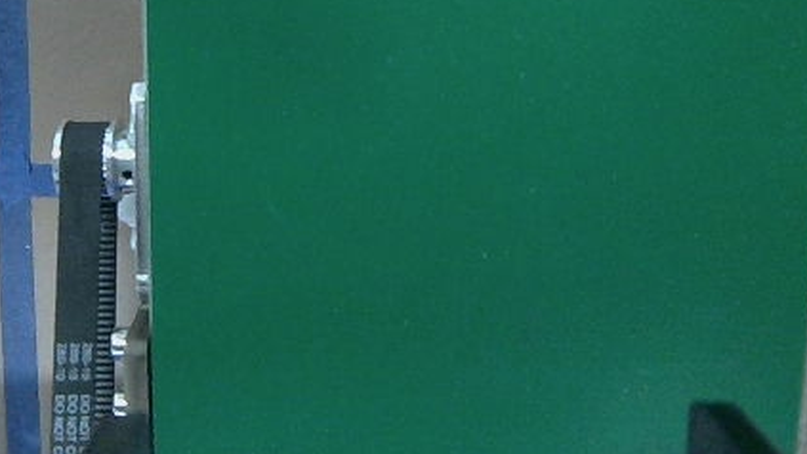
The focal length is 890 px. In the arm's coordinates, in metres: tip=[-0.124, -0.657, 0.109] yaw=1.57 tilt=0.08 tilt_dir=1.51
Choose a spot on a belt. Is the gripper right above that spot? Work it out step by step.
Belt: pixel (496, 33)
Going straight down, the gripper lands at: (386, 346)
Error right in the picture ≈ 0.024 m
Error up in the picture ≈ 0.069 m
Picture right, in the arm's axes = (cos(yaw), sin(yaw)) = (cos(1.57), sin(1.57)) = (0.001, 1.000)
Picture up, in the arm's axes = (-sin(yaw), cos(yaw)) = (-1.000, 0.001)
Move = error right · picture right + error up · picture up = 0.024 · (0.001, 1.000) + 0.069 · (-1.000, 0.001) = (-0.069, 0.024) m
New position = tip + move = (-0.124, -0.657) + (-0.069, 0.024) = (-0.193, -0.633) m
Distance to move = √((-0.069)² + 0.024²) = 0.073 m
Lined up (within 0.02 m)? 0.073 ≥ 0.02, so no
